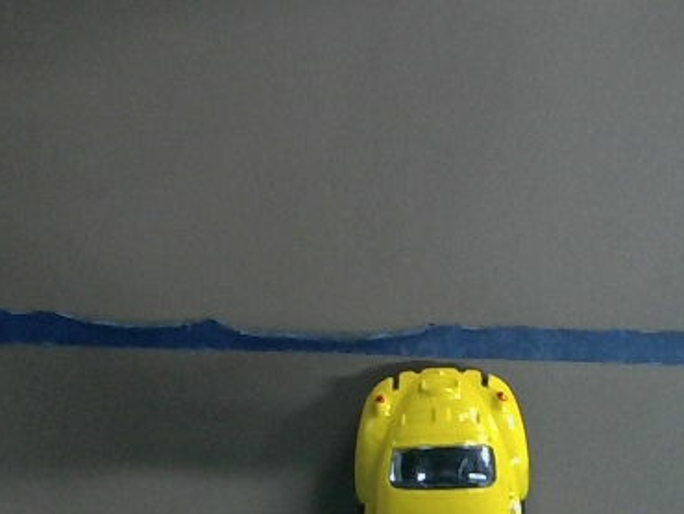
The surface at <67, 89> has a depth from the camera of 0.257 meters.
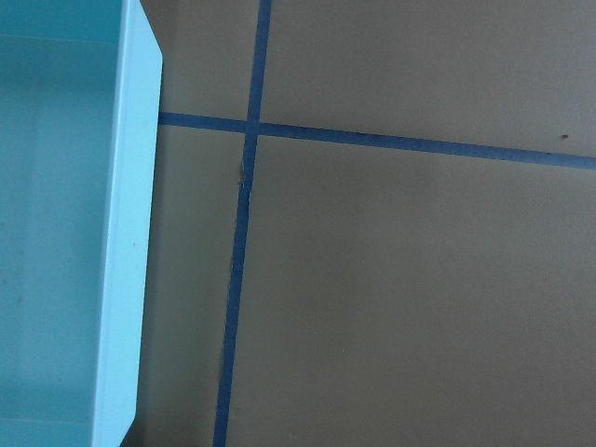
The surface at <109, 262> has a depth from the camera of 0.222 meters.
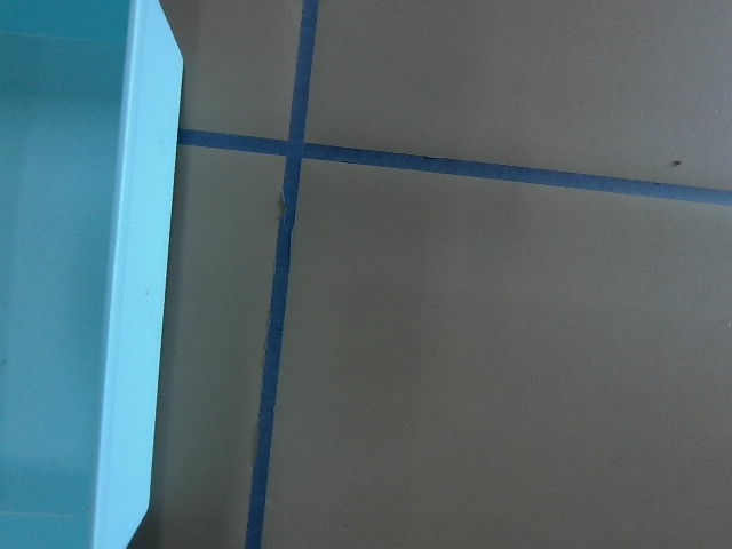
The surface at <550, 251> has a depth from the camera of 0.360 meters.
